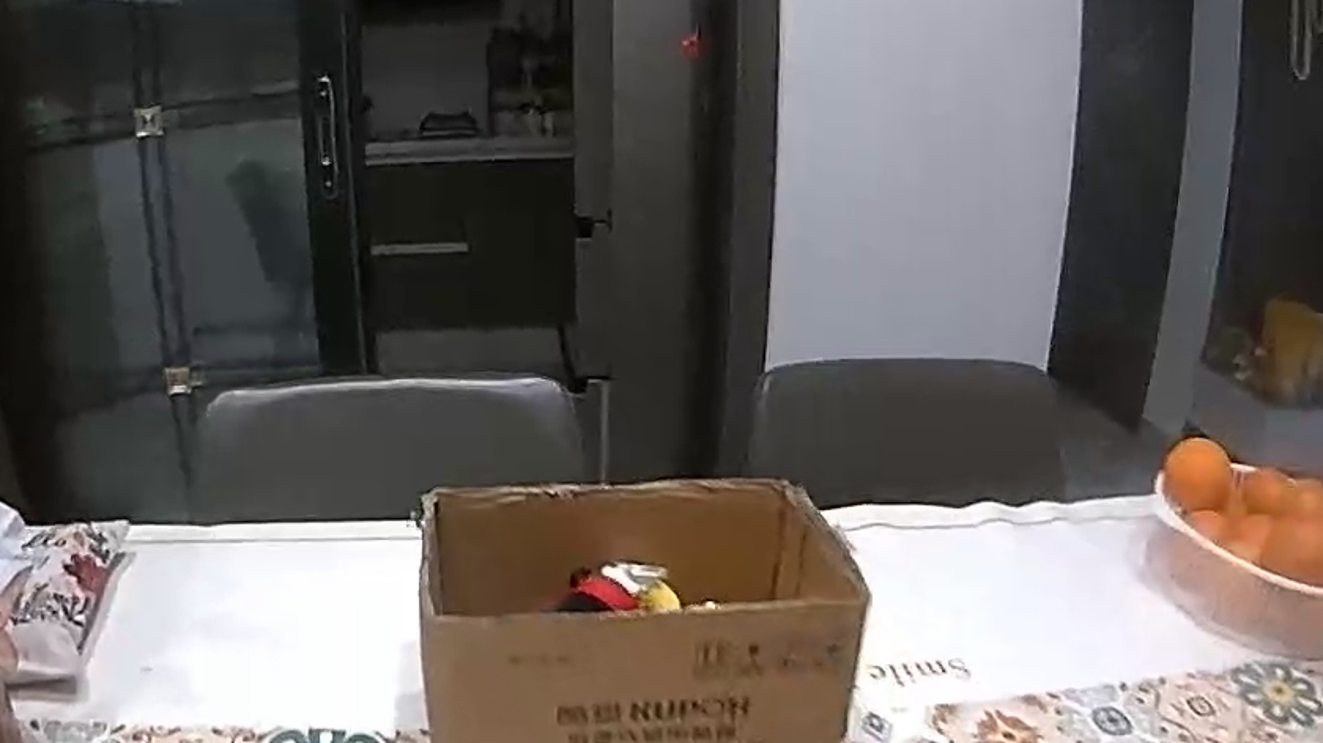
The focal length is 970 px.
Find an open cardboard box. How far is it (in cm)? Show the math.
Position in the image: (641, 693)
Edge pixels: (421, 663), (862, 647)
Apparent span = sqrt((862 - 421)^2 + (663 - 647)^2) = 441 px
True span: about 23.0 cm
Distance = focal length * true span / apparent span = 970 * 23.0 / 441 = 50.6 cm
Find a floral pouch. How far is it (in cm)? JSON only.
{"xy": [51, 595], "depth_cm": 68.2}
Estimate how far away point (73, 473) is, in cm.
189.8
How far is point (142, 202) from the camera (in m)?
1.644
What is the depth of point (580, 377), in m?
2.018
